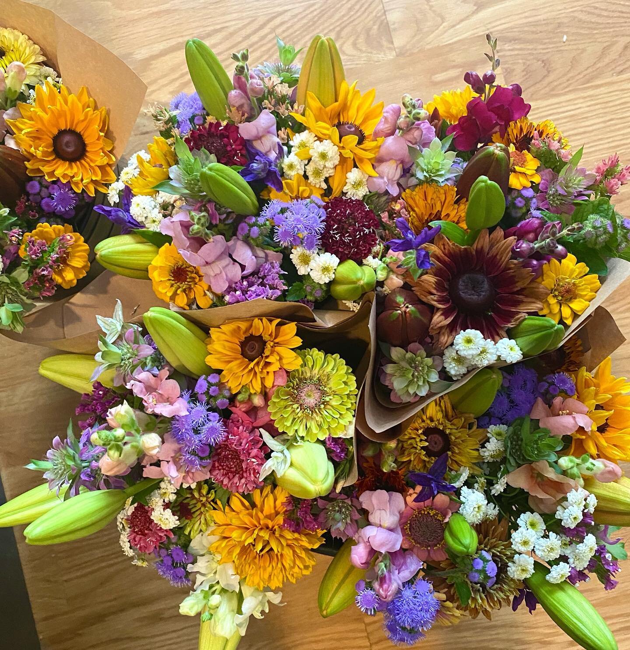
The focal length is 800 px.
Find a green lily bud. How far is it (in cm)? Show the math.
Pixel: (339, 582)
Opposite edges: (327, 617), (352, 539)
Apparent size = sqrt((352 - 327)^2 + (617 - 539)^2) = 82 px
Actual size: about 6.4 cm
Depth = focal length * actual size / apparent size = 800 * 6.4 / 82 = 62.4 cm
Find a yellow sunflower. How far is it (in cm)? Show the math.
Pixel: (345, 129)
Opposite edges: (340, 193), (341, 82)
Apparent size = sqrt((341 - 340)^2 + (193 - 82)^2) = 111 px
Actual size: about 8.6 cm
Depth = focal length * actual size / apparent size = 800 * 8.6 / 111 = 62.0 cm
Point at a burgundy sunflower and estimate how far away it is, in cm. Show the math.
Pixel: (477, 288)
Opposite edges: (413, 288), (545, 289)
Apparent size = sqrt((545 - 413)^2 + (289 - 288)^2) = 132 px
Actual size: about 9.5 cm
Depth = focal length * actual size / apparent size = 800 * 9.5 / 132 = 57.6 cm
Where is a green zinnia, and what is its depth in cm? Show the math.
Pixel: (316, 397)
Opposite edges: (289, 434), (343, 360)
Apparent size = sqrt((343 - 289)^2 + (434 - 360)^2) = 92 px
Actual size: about 6.7 cm
Depth = focal length * actual size / apparent size = 800 * 6.7 / 92 = 58.3 cm
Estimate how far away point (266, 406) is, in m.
0.606
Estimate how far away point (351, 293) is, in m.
0.589
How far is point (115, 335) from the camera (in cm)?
57.2
